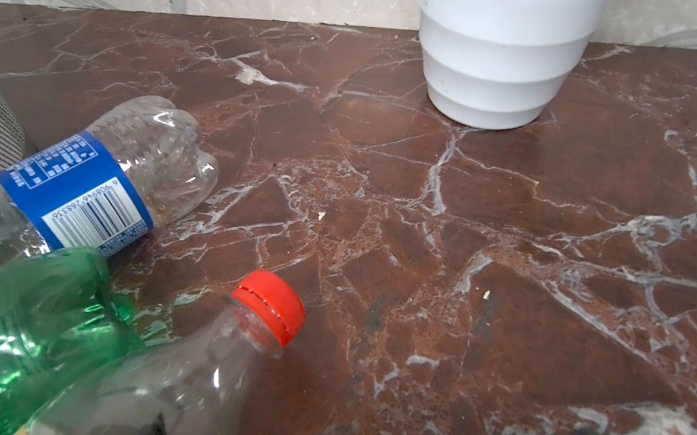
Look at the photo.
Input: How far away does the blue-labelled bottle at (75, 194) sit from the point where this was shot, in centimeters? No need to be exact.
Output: 19
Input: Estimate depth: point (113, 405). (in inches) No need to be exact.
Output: 5
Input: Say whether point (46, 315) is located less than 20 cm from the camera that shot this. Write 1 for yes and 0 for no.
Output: 1
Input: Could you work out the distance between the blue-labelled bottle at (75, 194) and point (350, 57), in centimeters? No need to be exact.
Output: 25
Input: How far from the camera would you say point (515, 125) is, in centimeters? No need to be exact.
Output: 28
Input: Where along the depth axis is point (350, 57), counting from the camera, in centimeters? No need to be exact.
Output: 36
